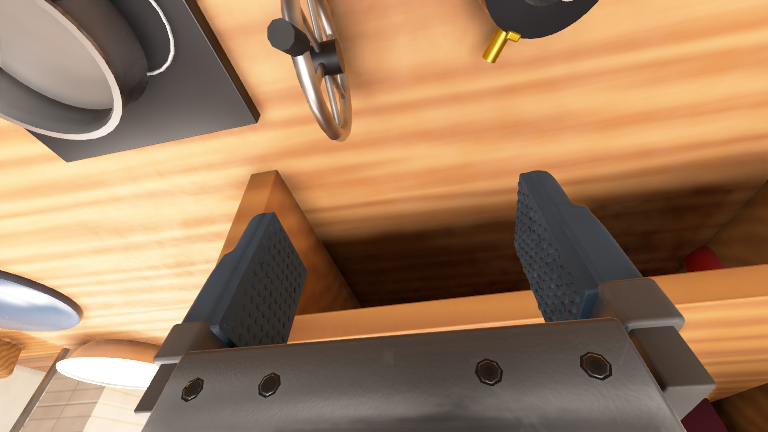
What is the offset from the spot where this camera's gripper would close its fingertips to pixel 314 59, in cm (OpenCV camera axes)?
(-5.9, -12.6, 11.0)

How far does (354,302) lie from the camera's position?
0.705 m

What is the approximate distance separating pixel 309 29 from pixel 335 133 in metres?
0.072

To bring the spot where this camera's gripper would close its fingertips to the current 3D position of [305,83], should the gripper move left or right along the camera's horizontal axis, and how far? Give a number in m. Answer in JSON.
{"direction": "left", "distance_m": 0.056}

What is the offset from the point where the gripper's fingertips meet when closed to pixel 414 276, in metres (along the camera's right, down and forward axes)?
(0.058, 0.121, 0.521)

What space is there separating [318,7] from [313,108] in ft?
0.384

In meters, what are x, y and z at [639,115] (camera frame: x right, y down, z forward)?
(0.307, -0.121, 0.375)

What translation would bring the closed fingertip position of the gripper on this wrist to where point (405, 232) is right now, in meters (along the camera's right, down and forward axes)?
(0.031, 0.023, 0.408)

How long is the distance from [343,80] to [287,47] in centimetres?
13.9

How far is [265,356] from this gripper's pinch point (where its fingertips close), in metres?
0.075

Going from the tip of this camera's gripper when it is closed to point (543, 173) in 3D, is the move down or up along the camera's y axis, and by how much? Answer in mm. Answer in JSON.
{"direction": "up", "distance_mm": 20}

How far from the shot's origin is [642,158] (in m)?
0.425

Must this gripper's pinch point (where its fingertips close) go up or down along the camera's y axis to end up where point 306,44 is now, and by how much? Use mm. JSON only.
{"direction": "up", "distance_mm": 110}

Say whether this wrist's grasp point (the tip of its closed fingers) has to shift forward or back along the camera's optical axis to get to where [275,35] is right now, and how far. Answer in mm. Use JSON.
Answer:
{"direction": "forward", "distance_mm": 40}

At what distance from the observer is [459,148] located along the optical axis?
40.7cm

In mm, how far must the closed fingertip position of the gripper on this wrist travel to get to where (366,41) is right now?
251

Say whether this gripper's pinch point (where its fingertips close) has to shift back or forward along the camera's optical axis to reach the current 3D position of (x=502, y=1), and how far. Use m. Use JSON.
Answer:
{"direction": "forward", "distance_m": 0.112}

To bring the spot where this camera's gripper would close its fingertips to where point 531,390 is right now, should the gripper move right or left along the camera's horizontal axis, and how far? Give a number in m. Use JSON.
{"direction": "right", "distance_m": 0.019}

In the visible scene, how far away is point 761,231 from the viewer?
480 mm

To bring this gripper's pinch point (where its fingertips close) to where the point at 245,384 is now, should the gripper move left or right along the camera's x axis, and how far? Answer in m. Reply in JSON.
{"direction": "left", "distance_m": 0.035}
